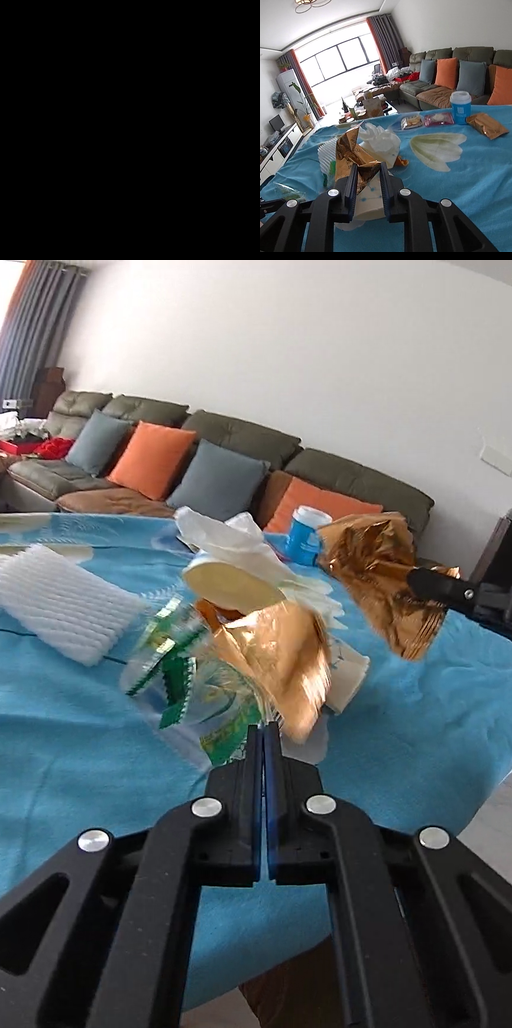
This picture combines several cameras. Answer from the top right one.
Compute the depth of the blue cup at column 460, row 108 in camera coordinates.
28.6 cm.
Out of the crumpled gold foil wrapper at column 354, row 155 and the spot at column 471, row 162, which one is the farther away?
The spot at column 471, row 162.
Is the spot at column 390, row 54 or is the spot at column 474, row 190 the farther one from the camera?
The spot at column 390, row 54.
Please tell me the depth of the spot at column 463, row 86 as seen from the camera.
124.7 cm.
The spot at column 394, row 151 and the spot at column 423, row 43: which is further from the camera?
The spot at column 423, row 43.
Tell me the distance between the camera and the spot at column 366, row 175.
11.4 cm.
